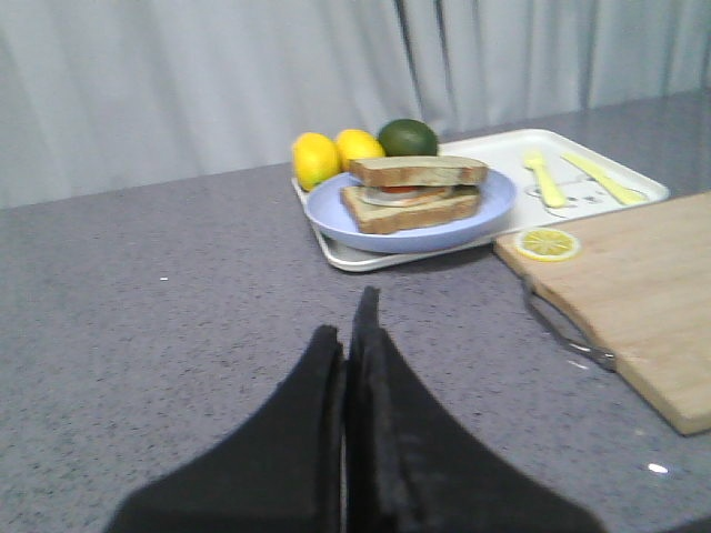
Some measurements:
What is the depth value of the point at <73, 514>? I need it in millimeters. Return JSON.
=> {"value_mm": 322}
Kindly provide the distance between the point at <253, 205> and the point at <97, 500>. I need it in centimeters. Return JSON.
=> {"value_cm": 41.2}
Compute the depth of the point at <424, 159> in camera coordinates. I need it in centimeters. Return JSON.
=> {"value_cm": 61.4}
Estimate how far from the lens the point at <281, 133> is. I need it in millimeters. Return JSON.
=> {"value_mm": 796}
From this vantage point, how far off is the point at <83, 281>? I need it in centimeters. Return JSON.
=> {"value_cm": 56.2}
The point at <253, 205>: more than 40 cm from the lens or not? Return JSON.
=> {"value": true}
